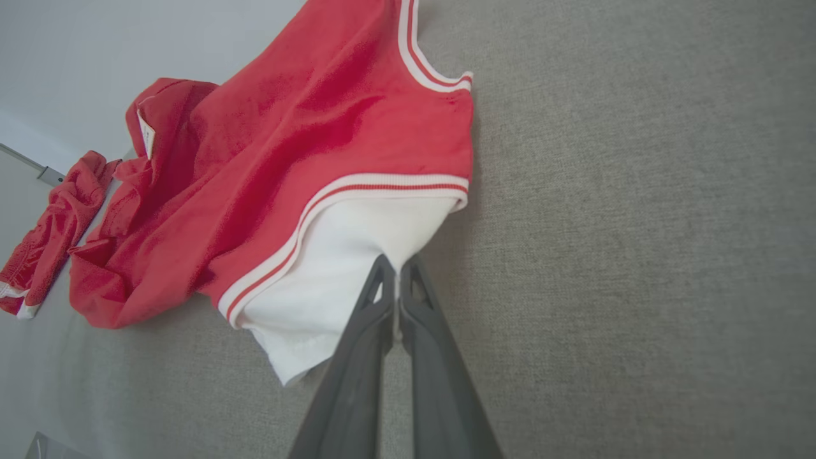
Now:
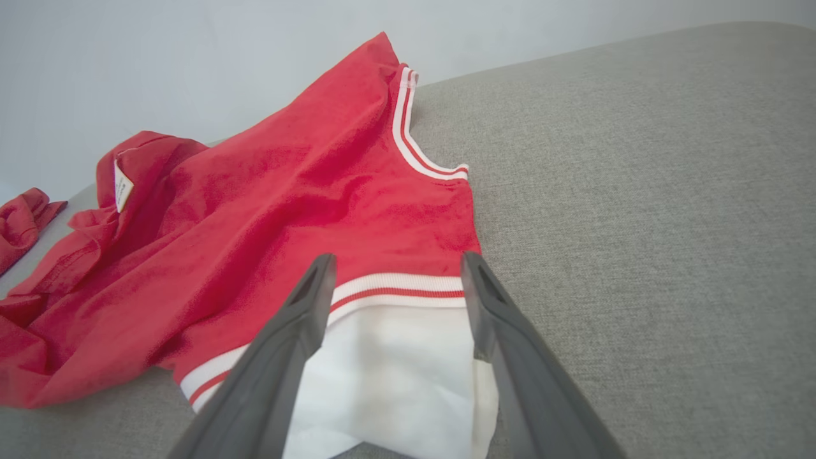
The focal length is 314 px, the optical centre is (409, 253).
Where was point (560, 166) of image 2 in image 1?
[600, 56]
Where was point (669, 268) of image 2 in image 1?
[719, 170]
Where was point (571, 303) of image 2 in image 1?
[598, 216]
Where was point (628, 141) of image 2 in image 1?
[688, 15]
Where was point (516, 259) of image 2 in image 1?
[539, 173]
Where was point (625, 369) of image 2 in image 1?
[651, 283]
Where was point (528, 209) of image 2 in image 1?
[557, 114]
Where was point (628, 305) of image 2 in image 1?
[663, 215]
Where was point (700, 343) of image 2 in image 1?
[744, 253]
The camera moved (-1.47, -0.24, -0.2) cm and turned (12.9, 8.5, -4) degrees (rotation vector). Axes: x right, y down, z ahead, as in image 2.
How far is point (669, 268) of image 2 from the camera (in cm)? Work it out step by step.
In image 1: (719, 170)
Lens distortion: too large to triangulate
Estimated depth ≈ 13.6 cm
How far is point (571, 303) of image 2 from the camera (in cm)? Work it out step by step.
In image 1: (598, 216)
Lens distortion: small
Corrected for the turn = (598, 216) rotated by (-12.9, -8.5, 4) degrees = (539, 298)
Shift in x = 539 − 571 = -32 px
Pixels from centre = 539 − 409 = 130 px
Depth = (focal length × move right − pixels from centre × move ahead) ÷ shift = (314 × (-1.47) − 130 × (-0.2)) ÷ (-32) = (-461.58 − (-26)) ÷ (-32) = -435.58 ÷ (-32) = 13.6 cm
